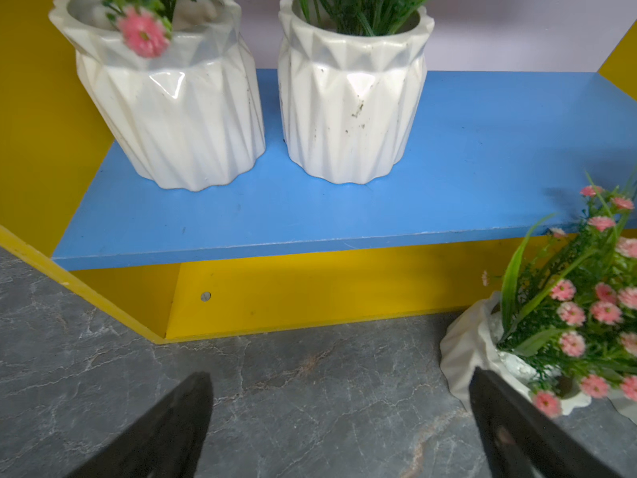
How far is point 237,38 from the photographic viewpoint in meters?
0.14

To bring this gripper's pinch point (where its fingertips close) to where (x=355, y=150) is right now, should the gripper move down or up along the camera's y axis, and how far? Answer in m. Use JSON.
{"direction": "up", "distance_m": 0.099}

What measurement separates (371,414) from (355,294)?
102 mm

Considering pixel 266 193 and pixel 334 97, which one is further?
pixel 266 193

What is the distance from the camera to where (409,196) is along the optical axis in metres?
0.18

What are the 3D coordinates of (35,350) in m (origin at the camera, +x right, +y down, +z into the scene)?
(-0.259, 0.096, 0.266)

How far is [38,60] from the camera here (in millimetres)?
149

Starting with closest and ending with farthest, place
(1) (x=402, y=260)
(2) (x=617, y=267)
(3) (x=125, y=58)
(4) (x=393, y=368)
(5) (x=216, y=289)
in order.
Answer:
1. (3) (x=125, y=58)
2. (2) (x=617, y=267)
3. (4) (x=393, y=368)
4. (5) (x=216, y=289)
5. (1) (x=402, y=260)

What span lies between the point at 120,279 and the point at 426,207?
220 millimetres

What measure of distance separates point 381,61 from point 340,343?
0.743 ft

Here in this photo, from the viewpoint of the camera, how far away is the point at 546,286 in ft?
0.54

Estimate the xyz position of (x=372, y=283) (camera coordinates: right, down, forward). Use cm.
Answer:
(6.0, 4.5, 29.3)

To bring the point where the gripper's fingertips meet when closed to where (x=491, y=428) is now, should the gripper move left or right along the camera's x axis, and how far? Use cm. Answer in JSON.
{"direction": "right", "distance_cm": 4.7}

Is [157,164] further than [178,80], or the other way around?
[157,164]

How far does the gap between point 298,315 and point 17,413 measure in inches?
9.36

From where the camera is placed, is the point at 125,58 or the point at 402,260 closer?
the point at 125,58

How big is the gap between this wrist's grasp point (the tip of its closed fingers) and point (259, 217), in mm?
104

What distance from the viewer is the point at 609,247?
0.15 m

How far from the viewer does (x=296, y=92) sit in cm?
14.9

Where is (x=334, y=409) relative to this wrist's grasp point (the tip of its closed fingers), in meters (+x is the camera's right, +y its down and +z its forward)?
(0.008, 0.091, 0.141)

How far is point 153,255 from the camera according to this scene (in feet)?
0.51

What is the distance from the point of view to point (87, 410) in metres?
0.24

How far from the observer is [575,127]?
0.750 ft

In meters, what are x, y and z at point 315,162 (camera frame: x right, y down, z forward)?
(-0.001, -0.047, 0.177)

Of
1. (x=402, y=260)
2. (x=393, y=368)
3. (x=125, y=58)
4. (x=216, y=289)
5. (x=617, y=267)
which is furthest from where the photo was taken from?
(x=402, y=260)

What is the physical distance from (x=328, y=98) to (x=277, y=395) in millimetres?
228

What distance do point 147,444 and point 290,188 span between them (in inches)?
5.50
